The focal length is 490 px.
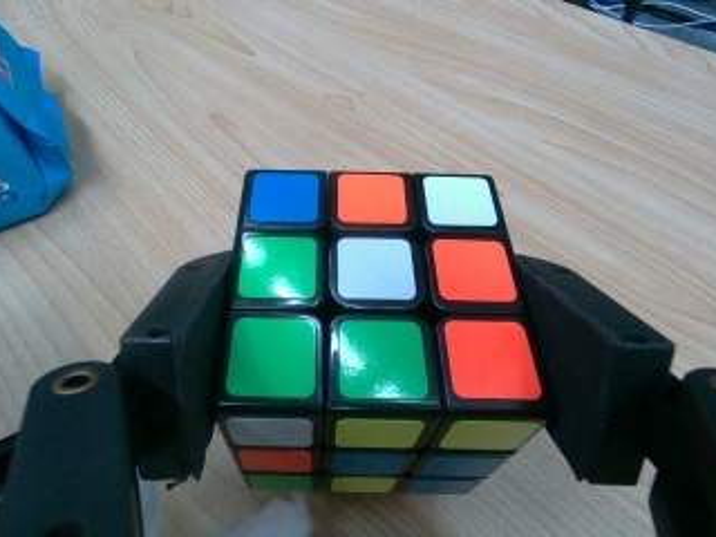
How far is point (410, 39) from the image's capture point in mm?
310

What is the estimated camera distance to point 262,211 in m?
0.09

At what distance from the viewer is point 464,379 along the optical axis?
0.240 ft

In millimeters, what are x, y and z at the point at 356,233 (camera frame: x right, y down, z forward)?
(0, -6, 88)

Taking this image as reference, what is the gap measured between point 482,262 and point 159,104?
0.775ft

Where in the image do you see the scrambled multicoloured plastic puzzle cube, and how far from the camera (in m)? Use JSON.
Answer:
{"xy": [372, 325], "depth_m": 0.077}

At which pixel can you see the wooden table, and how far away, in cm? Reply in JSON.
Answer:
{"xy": [632, 168], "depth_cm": 23.6}

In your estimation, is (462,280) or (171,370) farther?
(462,280)

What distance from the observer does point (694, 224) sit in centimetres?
21.4

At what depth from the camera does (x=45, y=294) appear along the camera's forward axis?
0.595ft

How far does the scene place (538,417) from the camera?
7.2 cm

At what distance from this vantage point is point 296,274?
82 mm

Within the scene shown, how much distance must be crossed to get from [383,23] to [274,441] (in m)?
0.31

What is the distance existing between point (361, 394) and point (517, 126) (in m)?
0.22

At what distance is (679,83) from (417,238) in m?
0.27

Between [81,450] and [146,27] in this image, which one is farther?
[146,27]

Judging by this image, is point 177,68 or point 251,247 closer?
point 251,247

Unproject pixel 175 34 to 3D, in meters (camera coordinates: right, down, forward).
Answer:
(-0.120, -0.154, 0.309)

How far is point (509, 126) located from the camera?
0.25 metres
